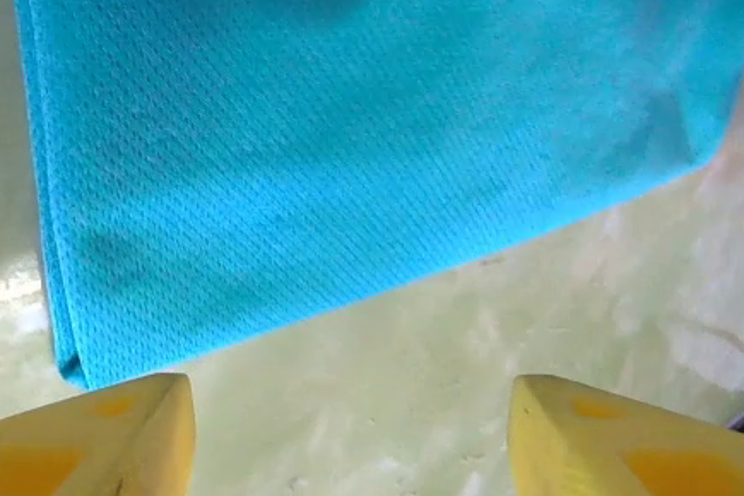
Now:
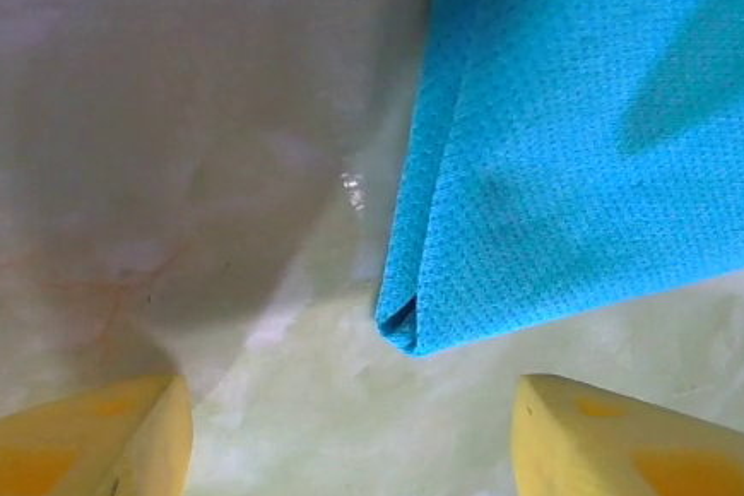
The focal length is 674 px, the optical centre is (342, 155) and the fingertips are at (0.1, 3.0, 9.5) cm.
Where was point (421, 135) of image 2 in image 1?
[42, 207]
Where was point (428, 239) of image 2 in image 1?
[66, 291]
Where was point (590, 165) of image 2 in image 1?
[218, 208]
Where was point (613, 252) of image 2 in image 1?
[273, 278]
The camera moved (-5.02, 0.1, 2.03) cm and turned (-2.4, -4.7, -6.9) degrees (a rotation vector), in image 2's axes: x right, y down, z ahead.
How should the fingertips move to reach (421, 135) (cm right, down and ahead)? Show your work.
In image 1: (42, 207)
Lens distortion: small
Corrected for the turn = (42, 207) rotated by (2.4, 4.7, 6.9) degrees = (104, 146)
Disparity in x = 104 - 421 = -317 px
Pixels from centre = 104 - 342 = -238 px
Depth = (focal length * move right - pixels from centre * move ahead) / disparity = (674 * (-5.02) - (-238) * 2.03) / (-317) = (-3383.48 - (-483.14)) / (-317) = -2900.34 / (-317) = 9.1 cm
Right of the camera = (x - centre x) * depth / focal length = (421 - 342) * 9.1 / 674 = 1.1 cm
Down from the camera = (y - centre y) * depth / focal length = (135 - 155) * 9.1 / 674 = -0.3 cm
Offset = (right, down, depth) - fingertips = (1.1, -0.3, 9.1) - (0.1, 3.0, 9.5) = (1.0, -3.3, -0.4) cm
Between the fingers? no
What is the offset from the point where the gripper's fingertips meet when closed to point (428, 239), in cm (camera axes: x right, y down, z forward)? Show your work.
In image 1: (66, 291)
Lens distortion: small
Corrected for the turn = (66, 291) rotated by (2.4, 4.7, 6.9) degrees = (118, 229)
Disparity in x = 118 - 428 = -310 px
Pixels from centre = 118 - 342 = -224 px
Depth = (focal length * move right - pixels from centre * move ahead) / disparity = (674 * (-5.02) - (-224) * 2.03) / (-310) = (-3383.48 - (-454.72)) / (-310) = -2928.76 / (-310) = 9.4 cm
Right of the camera = (x - centre x) * depth / focal length = (428 - 342) * 9.4 / 674 = 1.2 cm
Down from the camera = (y - centre y) * depth / focal length = (239 - 155) * 9.4 / 674 = 1.2 cm
Offset = (right, down, depth) - fingertips = (1.2, 1.2, 9.4) - (0.1, 3.0, 9.5) = (1.1, -1.8, -0.1) cm
Between the fingers? maybe
